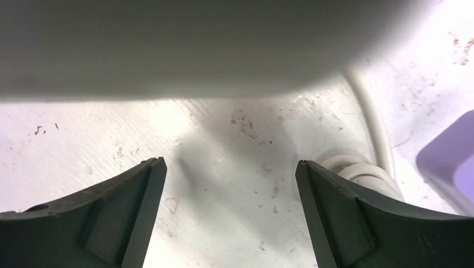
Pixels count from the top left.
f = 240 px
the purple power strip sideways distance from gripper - right 120 mm
